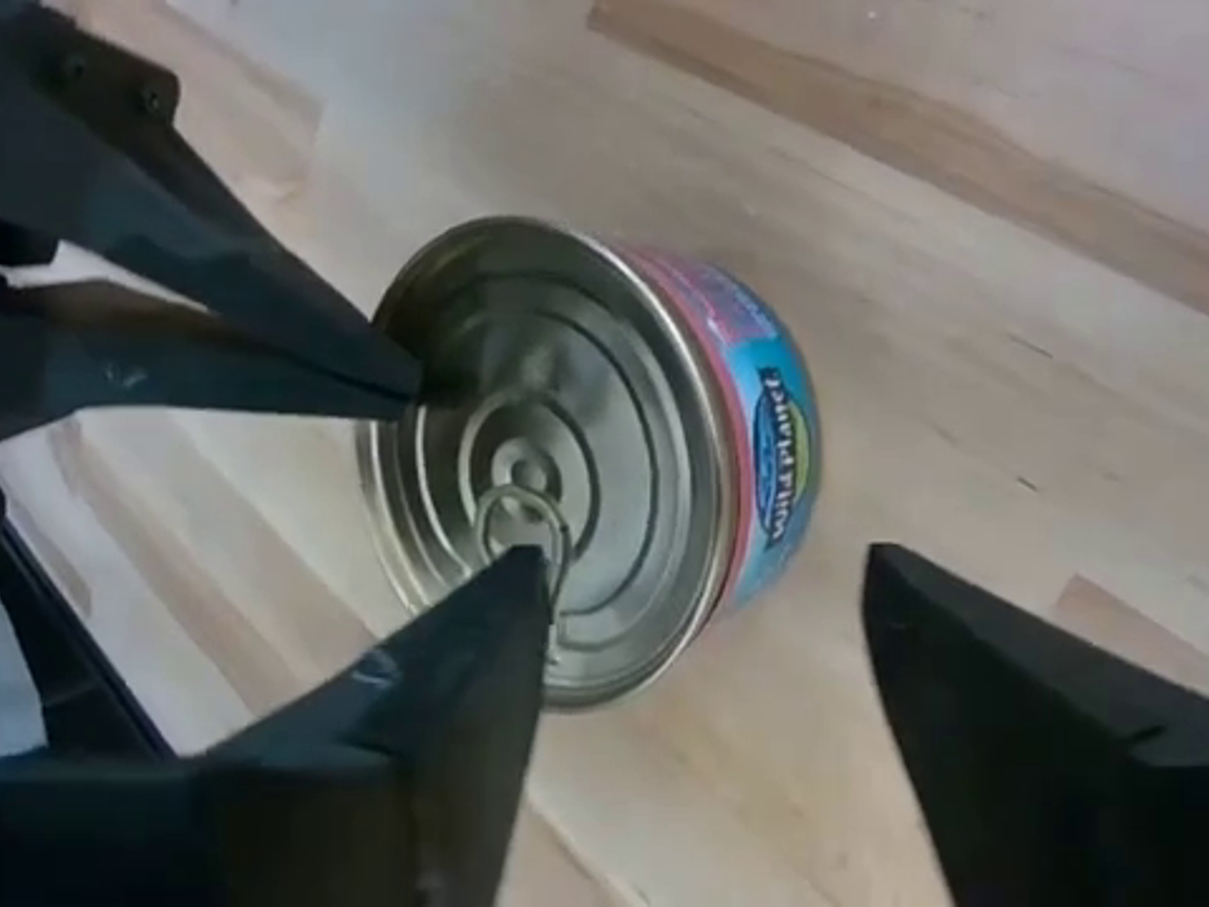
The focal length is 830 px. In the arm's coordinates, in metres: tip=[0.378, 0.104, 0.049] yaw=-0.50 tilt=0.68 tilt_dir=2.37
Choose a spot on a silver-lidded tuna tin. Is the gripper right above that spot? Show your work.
Silver-lidded tuna tin: pixel (608, 442)
Spot straight below the gripper: (881, 510)
Gap right in the picture: about -0.032 m
Gap up in the picture: about 0.015 m
Picture right, in the arm's axes = (cos(yaw), sin(yaw)) = (cos(-0.50), sin(-0.50)) = (0.878, -0.479)
Picture up, in the arm's axes = (-sin(yaw), cos(yaw)) = (0.479, 0.878)
Move = gap right * picture right + gap up * picture up = -0.032 * (0.878, -0.479) + 0.015 * (0.479, 0.878) = (-0.021, 0.028) m
New position = tip + move = (0.378, 0.104) + (-0.021, 0.028) = (0.357, 0.132) m
Distance to move = sqrt((-0.021)^2 + 0.028^2) = 0.035 m
Lined up (within 0.02 m)? 0.035 >= 0.02, so no
